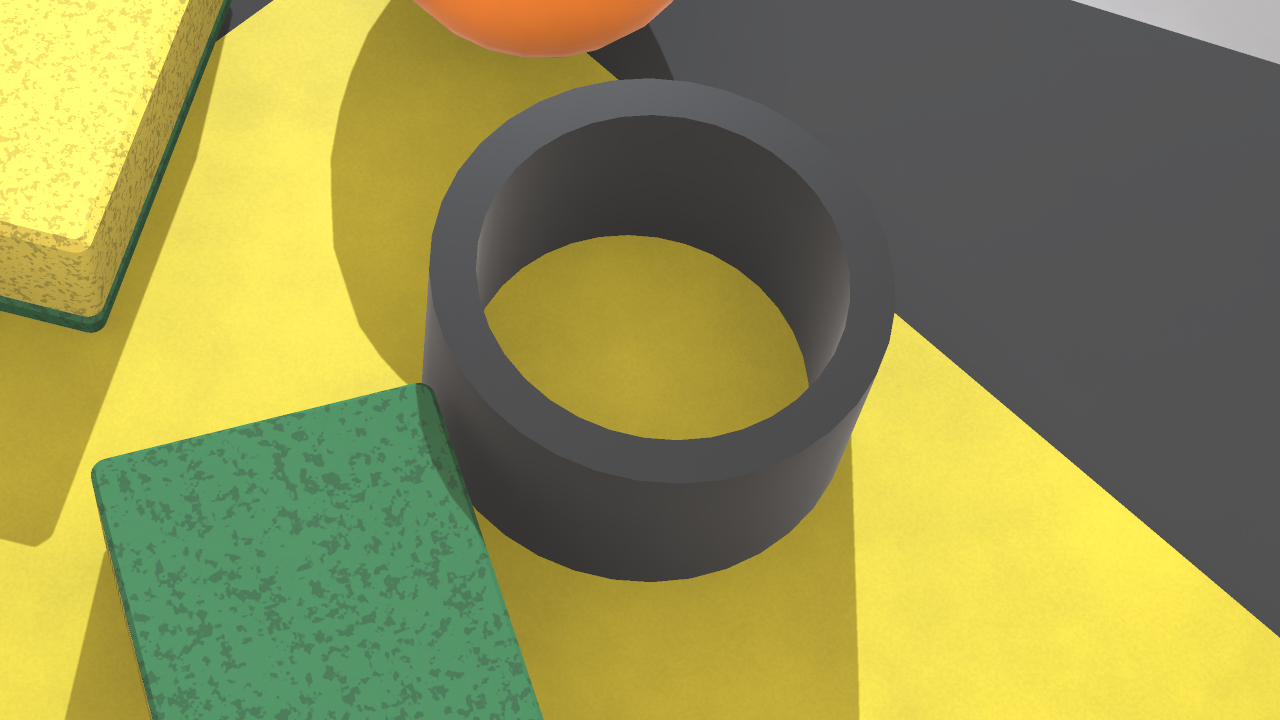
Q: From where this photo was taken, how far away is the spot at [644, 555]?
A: 479 mm
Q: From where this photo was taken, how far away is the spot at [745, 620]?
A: 489 mm
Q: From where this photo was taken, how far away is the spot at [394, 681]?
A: 438 mm
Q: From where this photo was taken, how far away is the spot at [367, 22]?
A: 551 mm
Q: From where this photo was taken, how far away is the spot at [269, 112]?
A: 536 mm
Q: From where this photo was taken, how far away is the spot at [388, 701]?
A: 436 mm
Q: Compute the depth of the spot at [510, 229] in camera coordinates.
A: 501 mm
